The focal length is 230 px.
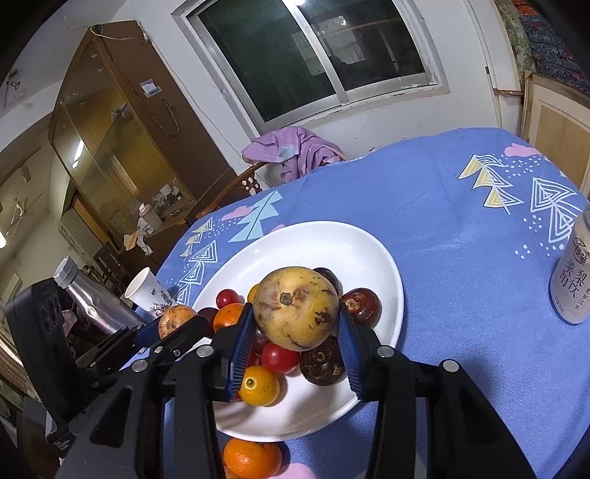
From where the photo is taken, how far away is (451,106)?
0.790 metres

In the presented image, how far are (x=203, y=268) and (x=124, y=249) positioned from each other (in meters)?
1.484

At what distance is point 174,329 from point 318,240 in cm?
18.9

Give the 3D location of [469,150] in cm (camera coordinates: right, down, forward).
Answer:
(30.0, -17.5, 27.8)

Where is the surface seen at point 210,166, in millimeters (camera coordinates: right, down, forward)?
(-511, -499, 1208)

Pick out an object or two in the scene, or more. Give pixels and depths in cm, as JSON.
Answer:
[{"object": "yellow-brown fruit", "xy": [297, 308], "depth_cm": 10.1}, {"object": "white plate", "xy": [354, 240], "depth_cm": 23.9}, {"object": "blue-clothed tabletop", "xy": [461, 228], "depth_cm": 20.9}]

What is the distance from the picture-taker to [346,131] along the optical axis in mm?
1081

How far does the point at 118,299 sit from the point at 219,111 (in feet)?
4.014

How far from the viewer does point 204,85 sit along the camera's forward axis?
98.3 centimetres

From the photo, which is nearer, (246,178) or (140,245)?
(246,178)

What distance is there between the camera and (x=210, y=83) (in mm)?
974

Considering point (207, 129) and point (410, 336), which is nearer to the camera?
point (410, 336)

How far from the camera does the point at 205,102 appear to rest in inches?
41.90

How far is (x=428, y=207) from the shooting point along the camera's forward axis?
25.5 cm

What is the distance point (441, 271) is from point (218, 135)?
55.73 inches

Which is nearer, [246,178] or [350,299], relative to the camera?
[350,299]

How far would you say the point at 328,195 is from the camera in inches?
14.80

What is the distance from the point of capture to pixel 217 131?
47.40 inches
